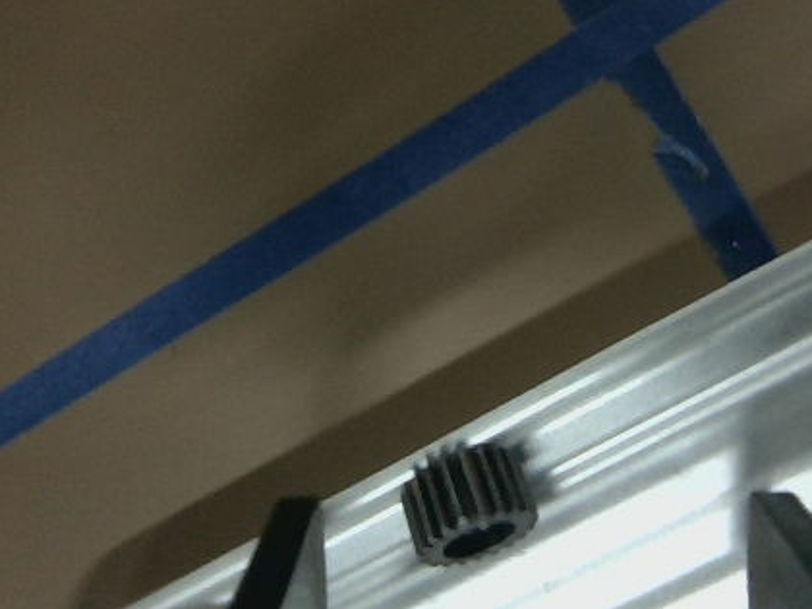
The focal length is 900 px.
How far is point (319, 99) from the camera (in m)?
0.167
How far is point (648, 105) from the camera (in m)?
0.158
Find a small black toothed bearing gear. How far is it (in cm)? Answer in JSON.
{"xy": [468, 503], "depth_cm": 14.7}
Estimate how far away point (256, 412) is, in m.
0.172
